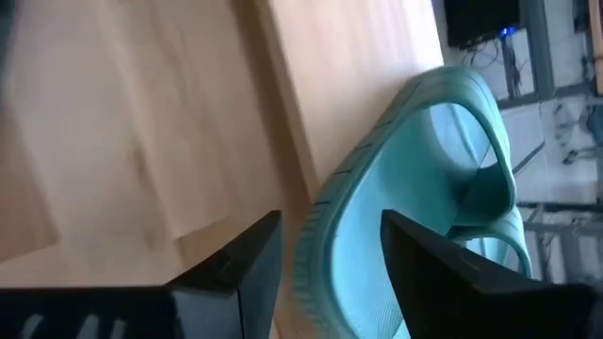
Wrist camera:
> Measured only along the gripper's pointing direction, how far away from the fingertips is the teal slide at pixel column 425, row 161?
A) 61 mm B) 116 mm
B) 116 mm
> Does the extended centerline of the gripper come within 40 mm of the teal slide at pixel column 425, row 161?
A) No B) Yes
A) No
